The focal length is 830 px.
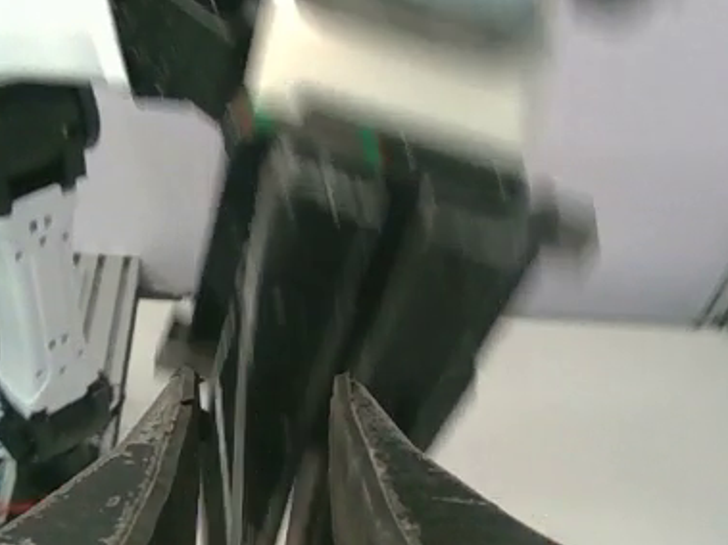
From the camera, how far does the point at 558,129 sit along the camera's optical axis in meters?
0.906

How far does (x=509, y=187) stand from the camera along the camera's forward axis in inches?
6.58

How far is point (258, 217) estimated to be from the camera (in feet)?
0.525

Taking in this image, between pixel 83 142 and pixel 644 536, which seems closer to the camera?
pixel 83 142

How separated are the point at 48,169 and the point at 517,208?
39.0 cm

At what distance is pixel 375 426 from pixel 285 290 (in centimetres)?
4.6

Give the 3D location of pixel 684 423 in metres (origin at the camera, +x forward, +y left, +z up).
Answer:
(0.914, -0.338, -0.161)

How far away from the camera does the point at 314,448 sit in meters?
0.165

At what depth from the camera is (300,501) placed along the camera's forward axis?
165 mm

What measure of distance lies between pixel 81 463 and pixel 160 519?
65.7cm

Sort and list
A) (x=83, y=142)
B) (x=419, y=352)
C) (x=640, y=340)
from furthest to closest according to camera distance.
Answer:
1. (x=640, y=340)
2. (x=83, y=142)
3. (x=419, y=352)

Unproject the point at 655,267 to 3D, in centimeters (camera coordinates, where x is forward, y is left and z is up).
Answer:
(104.9, -35.1, 0.5)

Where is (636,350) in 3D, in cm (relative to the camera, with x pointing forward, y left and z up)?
(98.7, -31.0, -9.1)

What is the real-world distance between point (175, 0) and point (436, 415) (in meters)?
0.177

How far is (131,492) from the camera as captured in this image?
0.292ft

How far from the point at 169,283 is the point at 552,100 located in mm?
478

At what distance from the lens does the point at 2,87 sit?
433 mm

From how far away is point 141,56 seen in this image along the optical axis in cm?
29.7

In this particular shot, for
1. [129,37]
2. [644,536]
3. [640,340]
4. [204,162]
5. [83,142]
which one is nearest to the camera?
[129,37]

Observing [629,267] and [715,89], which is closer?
[715,89]

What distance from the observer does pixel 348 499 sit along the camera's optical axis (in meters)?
0.109

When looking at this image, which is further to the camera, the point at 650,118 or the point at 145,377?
the point at 650,118

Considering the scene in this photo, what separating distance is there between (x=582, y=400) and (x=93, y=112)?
2.050ft
